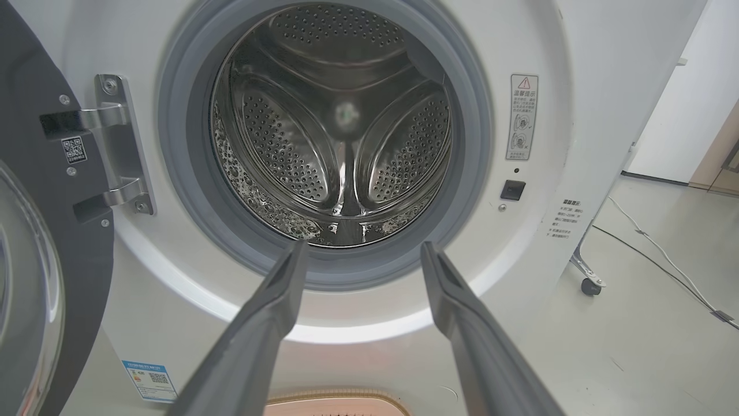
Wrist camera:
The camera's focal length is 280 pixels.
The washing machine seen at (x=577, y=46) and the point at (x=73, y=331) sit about 481 millimetres from each other.
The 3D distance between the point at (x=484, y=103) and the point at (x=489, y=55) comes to 39 millimetres.
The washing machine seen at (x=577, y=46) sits 218 millimetres from the camera.
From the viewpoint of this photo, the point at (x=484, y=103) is 251 millimetres away.
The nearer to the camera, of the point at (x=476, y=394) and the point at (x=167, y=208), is the point at (x=476, y=394).
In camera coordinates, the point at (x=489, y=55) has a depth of 234 millimetres.
